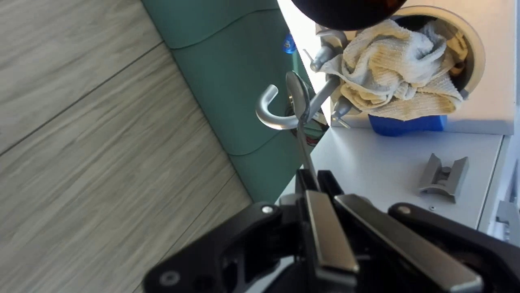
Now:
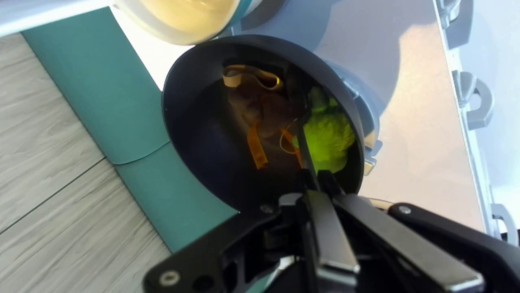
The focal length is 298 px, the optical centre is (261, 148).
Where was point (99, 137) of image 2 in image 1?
[159, 20]
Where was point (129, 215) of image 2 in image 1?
[184, 100]
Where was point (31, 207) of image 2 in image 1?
[106, 78]
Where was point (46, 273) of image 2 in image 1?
[121, 136]
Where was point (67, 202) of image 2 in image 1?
[133, 78]
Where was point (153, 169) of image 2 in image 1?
[207, 56]
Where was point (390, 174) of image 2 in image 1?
out of view
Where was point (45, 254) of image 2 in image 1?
[119, 121]
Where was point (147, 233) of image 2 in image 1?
[199, 119]
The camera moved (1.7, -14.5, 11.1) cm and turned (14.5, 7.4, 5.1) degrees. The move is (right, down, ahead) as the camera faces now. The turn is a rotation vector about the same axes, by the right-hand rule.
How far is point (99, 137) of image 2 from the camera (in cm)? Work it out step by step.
Same point in image 1: (159, 20)
Lens distortion: small
Without the rotation = (159, 20) rotated by (-14.5, -7.4, -5.1) degrees = (115, 109)
Shift in y = 109 − 137 = -28 px
Pixels from centre = 109 − 148 = -39 px
Depth = (focal length × move down − pixels from centre × move ahead) / shift = (298 × (-14.5) − (-39) × 11.1) / (-28) = (-4321 − (-432.9)) / (-28) = -3888.1 / (-28) = 138.9 cm
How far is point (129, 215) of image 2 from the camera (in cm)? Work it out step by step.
Same point in image 1: (184, 100)
Lens distortion: small
Without the rotation = (184, 100) rotated by (-14.5, -7.4, -5.1) degrees = (141, 185)
Shift in y = 185 − 215 = -30 px
Pixels from centre = 185 − 148 = 37 px
Depth = (focal length × move down − pixels from centre × move ahead) / shift = (298 × (-14.5) − 37 × 11.1) / (-30) = (-4321 − 410.7) / (-30) = -4731.7 / (-30) = 157.7 cm
